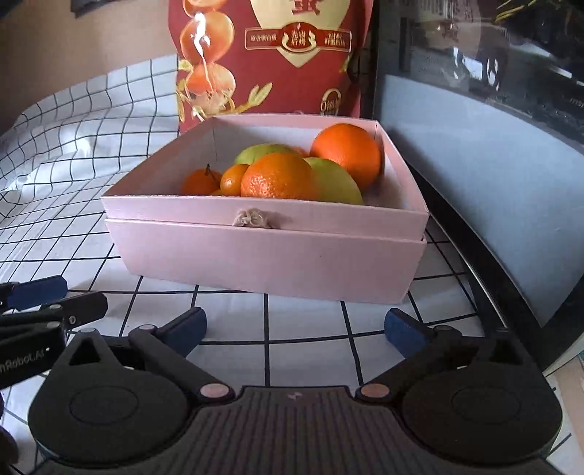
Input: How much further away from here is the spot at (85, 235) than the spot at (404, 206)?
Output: approx. 0.055 m
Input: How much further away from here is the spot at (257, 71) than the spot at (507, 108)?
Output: approx. 0.142 m
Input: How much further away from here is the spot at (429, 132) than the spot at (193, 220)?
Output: approx. 0.067 m
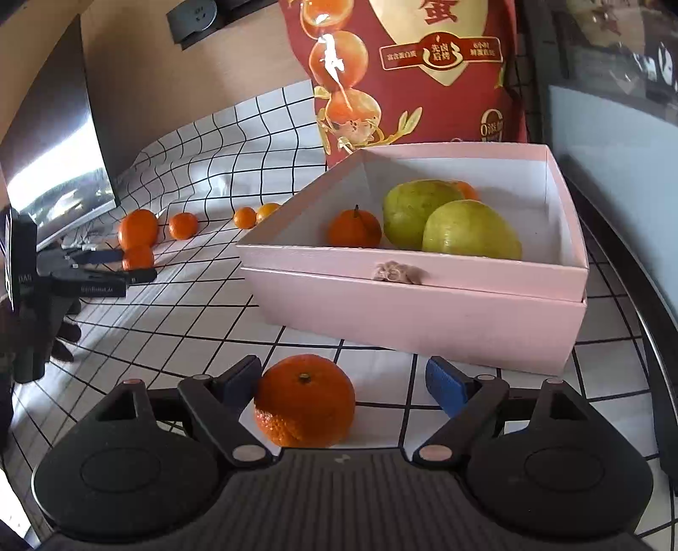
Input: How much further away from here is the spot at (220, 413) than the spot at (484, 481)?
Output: approx. 0.025 m
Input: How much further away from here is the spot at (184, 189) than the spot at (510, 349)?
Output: approx. 0.339 m
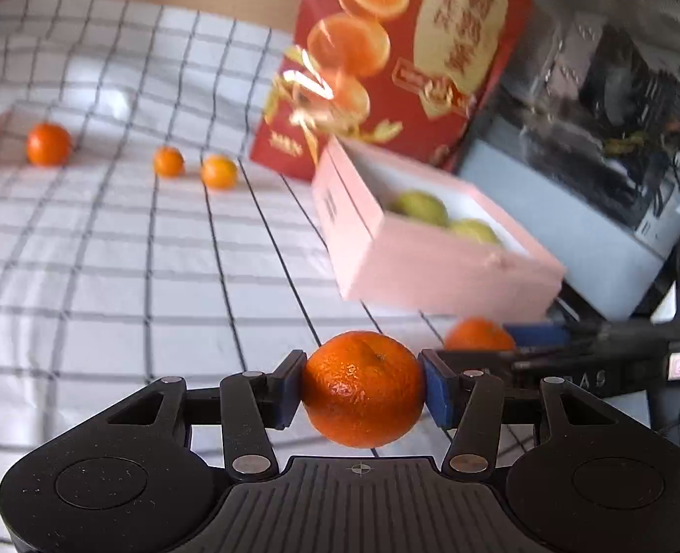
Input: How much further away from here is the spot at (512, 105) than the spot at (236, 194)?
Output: approx. 0.127 m
